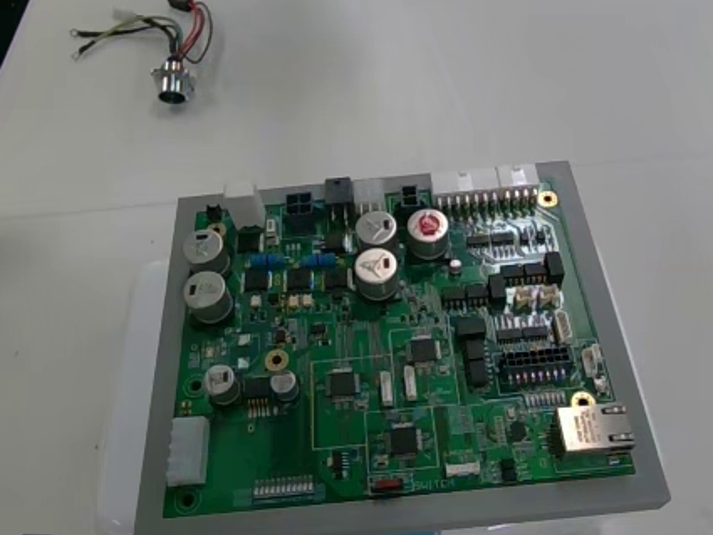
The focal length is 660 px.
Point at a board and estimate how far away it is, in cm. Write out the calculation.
Pixel: (482, 359)
Edges: (179, 356), (590, 319)
Size in pixels = sqrt((590 - 179)^2 + (356 - 319)^2) = 413 px
Actual size ≈ 17.3 cm
Depth = focal length * actual size / size in pixels = 660 * 17.3 / 413 = 27.6 cm
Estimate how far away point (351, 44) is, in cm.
61.6
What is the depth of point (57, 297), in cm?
46.4
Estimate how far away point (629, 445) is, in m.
0.234
